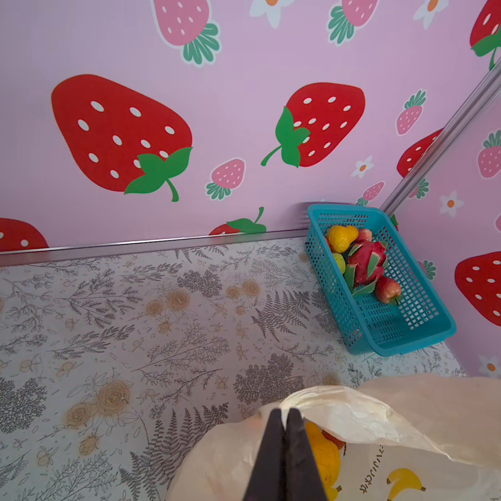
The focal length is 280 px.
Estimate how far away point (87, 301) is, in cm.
45.9
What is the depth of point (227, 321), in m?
0.533
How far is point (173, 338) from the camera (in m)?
0.479
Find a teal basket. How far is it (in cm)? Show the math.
Pixel: (388, 329)
Edges: (346, 205), (407, 352)
Span in the image = √((407 − 346)² + (352 − 205)²) = 159 px
Physical span ≈ 35.8 cm
Depth = focal length × physical span / span in the image = 280 × 35.8 / 159 = 63.0 cm
